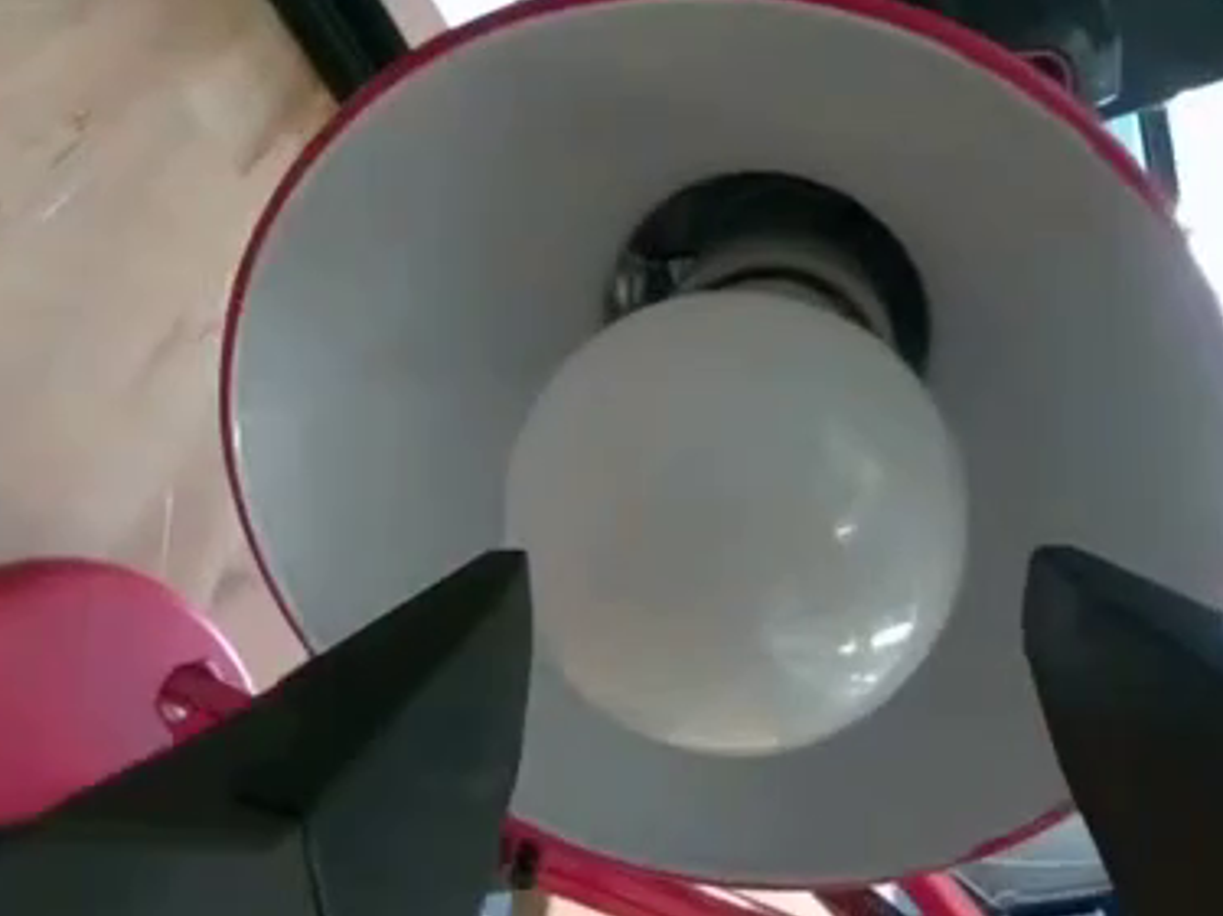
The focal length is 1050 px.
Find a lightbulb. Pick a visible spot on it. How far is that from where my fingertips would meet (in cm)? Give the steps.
Where the fingertips would meet: pixel (784, 589), depth: about 10.9 cm
Lightbulb: pixel (738, 484), depth: about 13.2 cm
Ahead = object depth - fingertip depth = 13.2 - 10.9 = 2.3 cm
Right of the fingertips: about -0.4 cm
Down from the fingertips: about -0.9 cm
Distance = sqrt(ahead^2 + right^2 + down^2) = sqrt(2.3^2 + (-0.4)^2 + (-0.9)^2) = 2.5 cm
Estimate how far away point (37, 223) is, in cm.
36.9
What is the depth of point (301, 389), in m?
0.145
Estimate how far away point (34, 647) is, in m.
0.294
